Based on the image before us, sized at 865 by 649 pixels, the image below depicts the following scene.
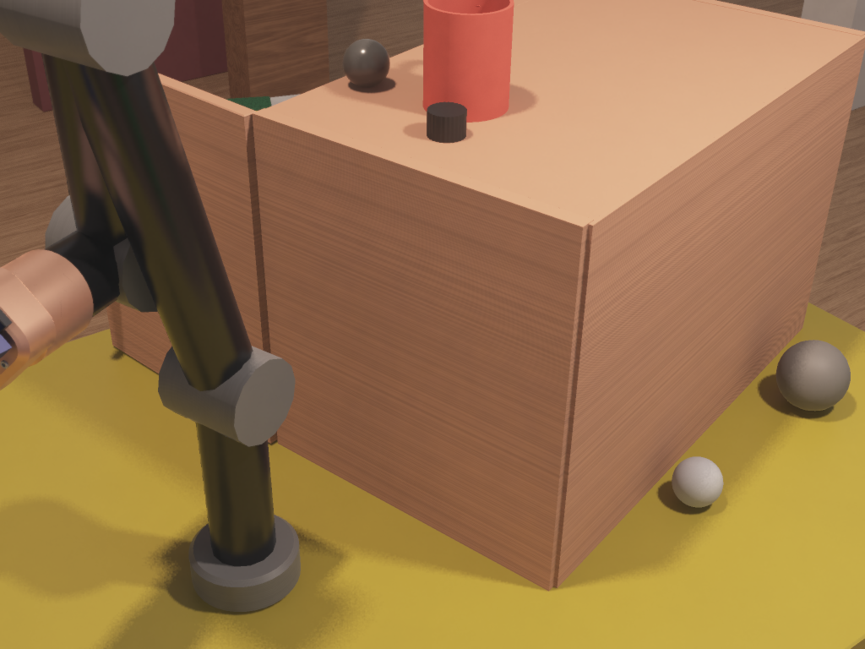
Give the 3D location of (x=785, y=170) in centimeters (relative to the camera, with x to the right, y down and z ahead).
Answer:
(32.1, -14.0, 103.3)

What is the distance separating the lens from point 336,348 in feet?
3.179

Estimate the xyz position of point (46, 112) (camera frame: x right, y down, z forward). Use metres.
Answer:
(-1.241, -0.680, 3.650)

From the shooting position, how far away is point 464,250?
0.826 meters

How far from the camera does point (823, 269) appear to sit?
2.853 meters

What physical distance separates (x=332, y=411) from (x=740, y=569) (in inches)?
14.76

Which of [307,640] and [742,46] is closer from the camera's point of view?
[307,640]

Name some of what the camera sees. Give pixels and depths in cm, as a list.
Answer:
- ball (813, 375): 110.0 cm

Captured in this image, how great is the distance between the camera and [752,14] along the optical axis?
114.3cm

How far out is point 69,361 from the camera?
1.201m

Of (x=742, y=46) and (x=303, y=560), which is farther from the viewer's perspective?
(x=742, y=46)

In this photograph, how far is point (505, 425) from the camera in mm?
878

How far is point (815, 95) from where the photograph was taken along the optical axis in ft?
3.377

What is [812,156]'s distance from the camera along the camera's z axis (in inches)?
42.69

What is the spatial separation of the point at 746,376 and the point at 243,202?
21.45 inches

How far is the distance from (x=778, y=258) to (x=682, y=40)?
0.231 meters

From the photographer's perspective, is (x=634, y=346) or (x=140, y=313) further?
(x=140, y=313)

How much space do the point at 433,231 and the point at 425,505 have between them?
26.9 cm
